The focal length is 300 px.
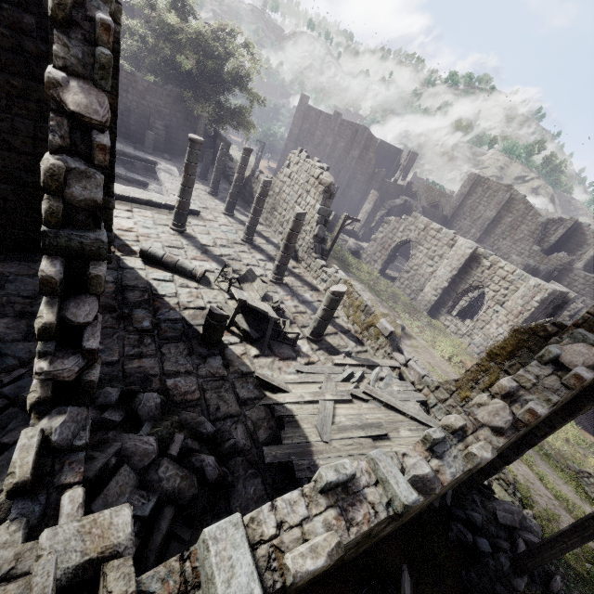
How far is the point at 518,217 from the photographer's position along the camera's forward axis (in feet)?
115

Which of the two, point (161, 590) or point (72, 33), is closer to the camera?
point (161, 590)

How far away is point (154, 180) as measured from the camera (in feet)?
62.0

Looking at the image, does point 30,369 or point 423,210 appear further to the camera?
point 423,210

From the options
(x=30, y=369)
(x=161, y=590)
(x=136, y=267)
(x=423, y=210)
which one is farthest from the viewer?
(x=423, y=210)

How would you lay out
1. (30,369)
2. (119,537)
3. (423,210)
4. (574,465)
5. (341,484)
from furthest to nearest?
(423,210) → (574,465) → (30,369) → (341,484) → (119,537)

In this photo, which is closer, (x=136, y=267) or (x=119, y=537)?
(x=119, y=537)

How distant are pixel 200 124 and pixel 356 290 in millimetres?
19946

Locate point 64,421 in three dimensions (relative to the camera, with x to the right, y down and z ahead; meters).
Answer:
(-2.95, 1.58, 3.77)

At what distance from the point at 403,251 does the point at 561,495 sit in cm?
2806

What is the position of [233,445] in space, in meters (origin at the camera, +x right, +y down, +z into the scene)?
(-1.28, 3.01, 5.99)

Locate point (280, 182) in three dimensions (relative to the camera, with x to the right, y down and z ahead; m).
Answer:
(-0.98, -6.93, 17.97)

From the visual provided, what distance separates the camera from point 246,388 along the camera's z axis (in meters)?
7.66

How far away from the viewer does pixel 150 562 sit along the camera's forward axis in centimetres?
400

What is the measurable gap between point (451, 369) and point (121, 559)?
17.4 m

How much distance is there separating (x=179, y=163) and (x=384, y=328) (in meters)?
21.7

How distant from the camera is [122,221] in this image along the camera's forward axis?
1224 centimetres

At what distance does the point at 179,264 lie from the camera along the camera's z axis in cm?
1062

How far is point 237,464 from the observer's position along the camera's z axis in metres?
5.97

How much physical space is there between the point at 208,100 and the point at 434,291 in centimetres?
2570

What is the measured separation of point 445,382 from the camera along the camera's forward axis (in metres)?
9.18

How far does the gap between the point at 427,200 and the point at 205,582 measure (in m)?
48.6

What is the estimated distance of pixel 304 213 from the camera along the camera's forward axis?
38.2 ft
